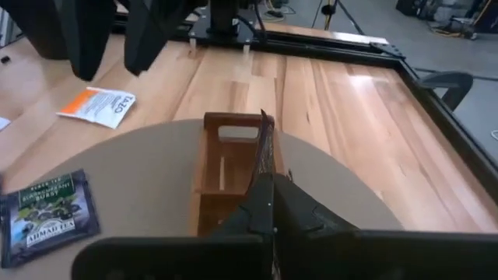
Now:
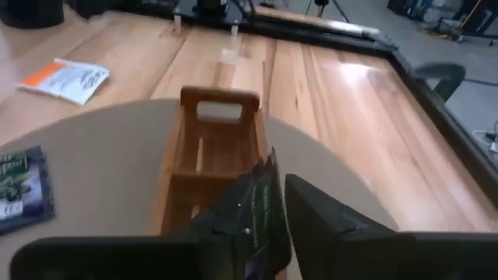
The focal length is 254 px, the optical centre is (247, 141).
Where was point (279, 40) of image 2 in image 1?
[289, 56]
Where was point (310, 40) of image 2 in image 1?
[319, 54]
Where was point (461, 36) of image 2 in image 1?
[475, 34]
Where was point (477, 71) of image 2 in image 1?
[492, 68]
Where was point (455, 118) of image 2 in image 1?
[463, 127]
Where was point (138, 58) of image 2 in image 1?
[160, 82]
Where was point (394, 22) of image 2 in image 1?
[403, 24]
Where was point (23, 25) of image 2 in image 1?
[58, 56]
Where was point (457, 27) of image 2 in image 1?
[469, 25]
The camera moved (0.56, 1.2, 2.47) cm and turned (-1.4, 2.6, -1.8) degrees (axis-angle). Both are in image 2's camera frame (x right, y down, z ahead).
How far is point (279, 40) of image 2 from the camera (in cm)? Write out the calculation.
Match in image 1: (289, 56)
Lens distortion: small
With the camera's turn undone = (289, 56) rotated by (1.4, -2.6, 1.8) degrees = (280, 51)
Shift in y = 51 - 40 = 11 px
Pixels from centre = 51 - 141 = -90 px
Depth = (focal length · move down - pixels from centre · move ahead) / shift = (254 · 1.2 - (-90) · 2.47) / 11 = (304.8 - (-222.3)) / 11 = 527.1 / 11 = 47.9 cm
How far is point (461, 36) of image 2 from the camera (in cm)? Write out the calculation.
Match in image 1: (475, 34)
Lens distortion: small
With the camera's turn undone = (475, 34) rotated by (1.4, -2.6, 1.8) degrees = (460, 38)
Shift in y = 38 - 36 = 2 px, too small to triangulate
Depth by eye ≈ 351.8 cm
